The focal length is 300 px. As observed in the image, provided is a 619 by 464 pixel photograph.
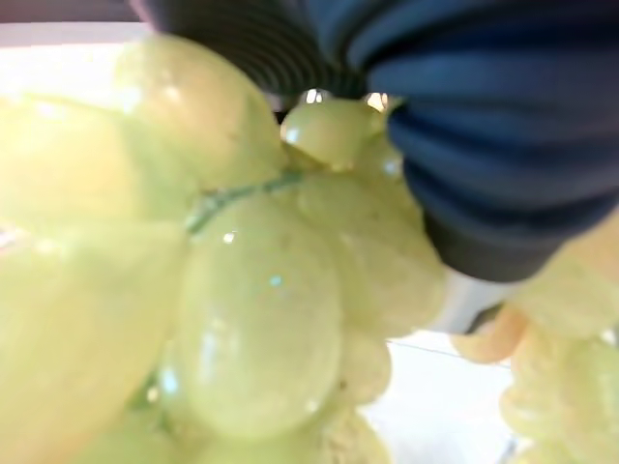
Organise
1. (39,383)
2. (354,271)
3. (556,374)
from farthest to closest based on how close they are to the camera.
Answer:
(556,374)
(354,271)
(39,383)

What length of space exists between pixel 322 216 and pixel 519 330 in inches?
2.74

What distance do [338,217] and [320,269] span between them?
0.44 inches

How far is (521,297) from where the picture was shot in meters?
0.077

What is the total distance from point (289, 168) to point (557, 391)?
0.093 meters

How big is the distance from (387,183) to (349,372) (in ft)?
0.148

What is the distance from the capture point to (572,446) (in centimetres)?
7.1

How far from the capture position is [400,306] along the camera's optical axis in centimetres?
6.9

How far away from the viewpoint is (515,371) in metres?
0.092

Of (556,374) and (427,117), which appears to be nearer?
(427,117)

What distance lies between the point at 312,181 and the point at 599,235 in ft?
0.205

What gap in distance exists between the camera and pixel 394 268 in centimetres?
6.5

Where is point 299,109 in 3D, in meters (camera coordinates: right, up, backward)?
(-0.005, 0.042, -0.091)

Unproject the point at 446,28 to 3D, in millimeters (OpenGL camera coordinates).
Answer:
(17, 30, -41)

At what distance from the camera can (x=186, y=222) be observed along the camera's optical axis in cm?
6.0

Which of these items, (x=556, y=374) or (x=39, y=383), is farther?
(x=556, y=374)

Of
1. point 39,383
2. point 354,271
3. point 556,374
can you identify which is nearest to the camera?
point 39,383

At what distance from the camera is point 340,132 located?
0.286 feet

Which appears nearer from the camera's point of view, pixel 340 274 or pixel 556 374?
pixel 340 274

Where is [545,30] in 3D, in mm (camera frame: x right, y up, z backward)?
(24, 23, -32)

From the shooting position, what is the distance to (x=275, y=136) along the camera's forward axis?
0.068m

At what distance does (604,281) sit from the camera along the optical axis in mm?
74
